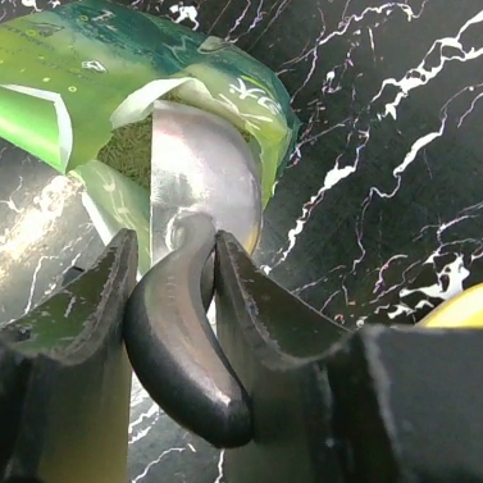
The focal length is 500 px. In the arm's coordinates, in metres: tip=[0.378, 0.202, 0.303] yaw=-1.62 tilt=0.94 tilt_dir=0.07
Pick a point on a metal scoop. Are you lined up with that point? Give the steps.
Metal scoop: at (206, 188)
Spot straight below the gripper: (178, 246)
Error right in the picture ≈ 0.006 m
Error up in the picture ≈ 0.018 m
Picture right, in the arm's axes = (cos(yaw), sin(yaw)) = (cos(-1.62), sin(-1.62)) = (-0.049, -0.999)
Picture up, in the arm's axes = (-sin(yaw), cos(yaw)) = (0.999, -0.049)
Move = error right × picture right + error up × picture up = 0.006 × (-0.049, -0.999) + 0.018 × (0.999, -0.049) = (0.018, -0.007) m
New position = tip + move = (0.378, 0.202) + (0.018, -0.007) = (0.396, 0.195) m
Length of the move = √(0.018² + (-0.007)²) = 0.019 m
Lined up (within 0.02 m)? 0.019 < 0.02, so yes
